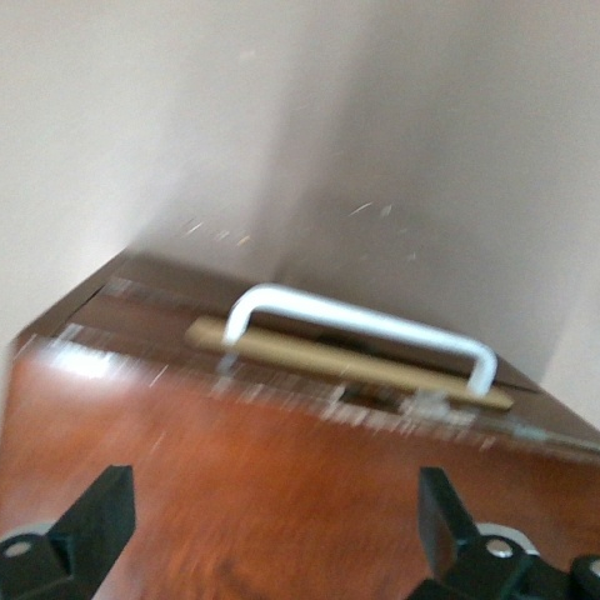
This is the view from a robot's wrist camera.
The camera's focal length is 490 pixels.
The white handle closer than 9 centimetres to the fingertips? (Y/N)
=> N
